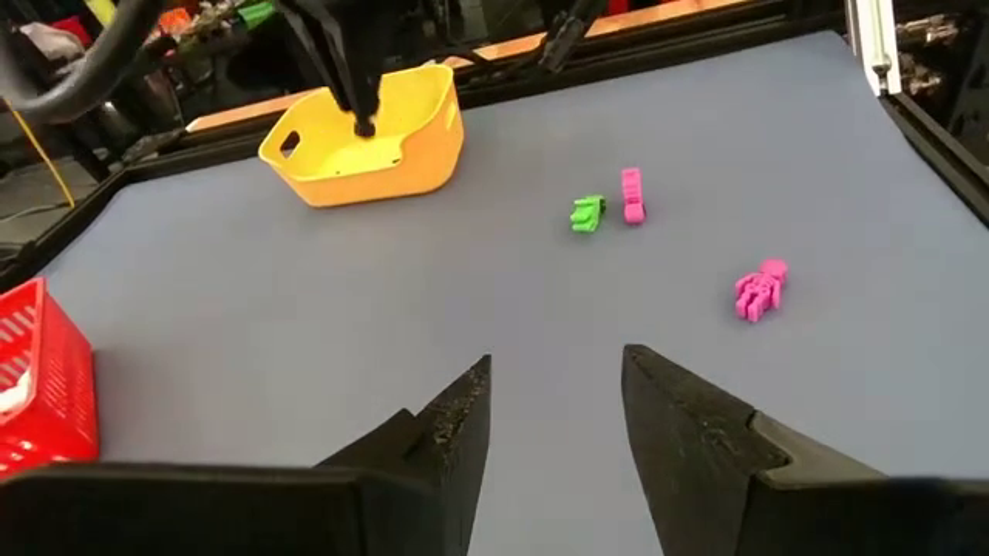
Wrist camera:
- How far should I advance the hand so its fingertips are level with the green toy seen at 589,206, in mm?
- Around 205 mm.
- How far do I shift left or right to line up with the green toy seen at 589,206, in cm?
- 4.4 cm to the right.
